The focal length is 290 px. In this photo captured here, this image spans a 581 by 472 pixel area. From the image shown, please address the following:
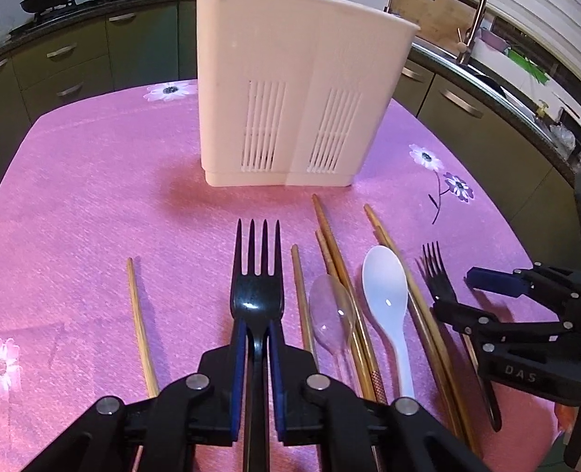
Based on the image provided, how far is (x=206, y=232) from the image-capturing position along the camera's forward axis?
0.653 ft

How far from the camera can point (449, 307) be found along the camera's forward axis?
184 millimetres

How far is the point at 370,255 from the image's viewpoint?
19.7 cm

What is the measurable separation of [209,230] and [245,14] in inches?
5.79

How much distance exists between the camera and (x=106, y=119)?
0.903 ft

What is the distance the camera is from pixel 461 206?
29.3 cm

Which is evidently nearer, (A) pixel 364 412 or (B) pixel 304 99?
(A) pixel 364 412

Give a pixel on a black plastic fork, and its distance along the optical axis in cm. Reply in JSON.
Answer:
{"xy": [257, 277], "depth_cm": 13.9}

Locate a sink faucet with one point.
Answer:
(482,8)

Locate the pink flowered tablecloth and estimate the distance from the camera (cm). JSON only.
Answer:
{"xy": [95, 207], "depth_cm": 19.3}

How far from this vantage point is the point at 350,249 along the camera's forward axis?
0.215m

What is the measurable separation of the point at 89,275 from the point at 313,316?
0.502 ft

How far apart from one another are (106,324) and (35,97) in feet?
4.632

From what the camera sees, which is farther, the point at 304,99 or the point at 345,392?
the point at 304,99

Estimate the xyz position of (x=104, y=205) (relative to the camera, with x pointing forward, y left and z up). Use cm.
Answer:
(19.6, 14.9, 2.8)

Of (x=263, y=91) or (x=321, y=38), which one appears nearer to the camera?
(x=321, y=38)

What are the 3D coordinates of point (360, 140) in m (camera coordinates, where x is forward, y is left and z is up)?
(0.214, -0.057, 0.076)

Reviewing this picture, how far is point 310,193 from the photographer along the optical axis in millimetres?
245

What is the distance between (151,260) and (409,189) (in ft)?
0.827

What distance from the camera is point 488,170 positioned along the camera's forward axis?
0.654 meters

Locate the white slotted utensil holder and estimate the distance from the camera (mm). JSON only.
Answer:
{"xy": [296, 90], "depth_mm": 169}
